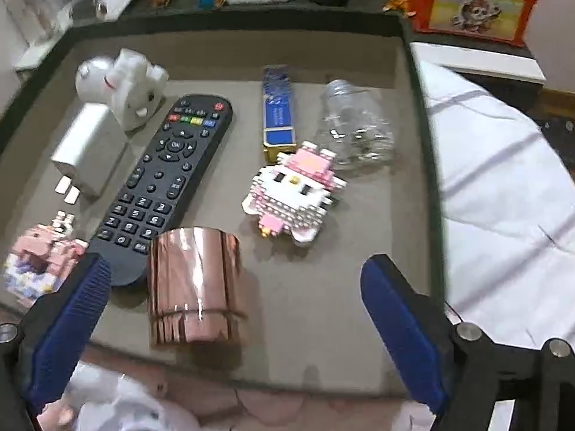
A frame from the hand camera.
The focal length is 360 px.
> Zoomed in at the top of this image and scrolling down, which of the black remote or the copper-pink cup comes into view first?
the black remote
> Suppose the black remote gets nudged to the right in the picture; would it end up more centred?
yes
